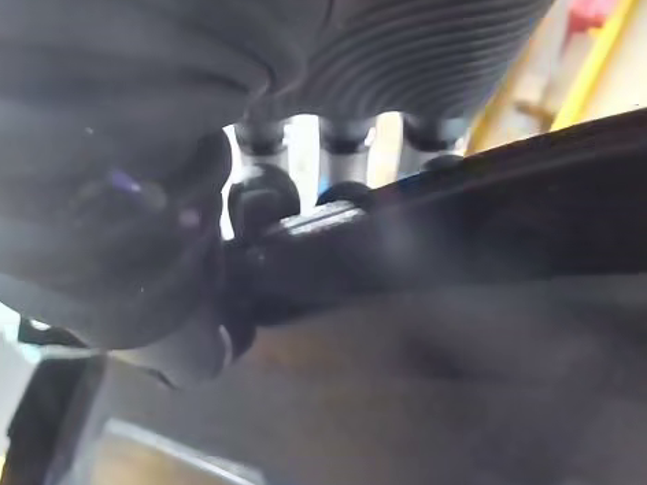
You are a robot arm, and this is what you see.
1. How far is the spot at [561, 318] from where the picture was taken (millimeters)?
Approximately 137 mm
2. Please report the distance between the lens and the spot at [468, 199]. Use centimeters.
Approximately 6.9 cm
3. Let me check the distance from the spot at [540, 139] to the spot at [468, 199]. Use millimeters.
Approximately 13 mm
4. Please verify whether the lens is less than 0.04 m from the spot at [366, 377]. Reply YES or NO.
NO
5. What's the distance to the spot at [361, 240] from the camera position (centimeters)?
Approximately 7.5 cm
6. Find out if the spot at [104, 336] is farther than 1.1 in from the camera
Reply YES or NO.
YES
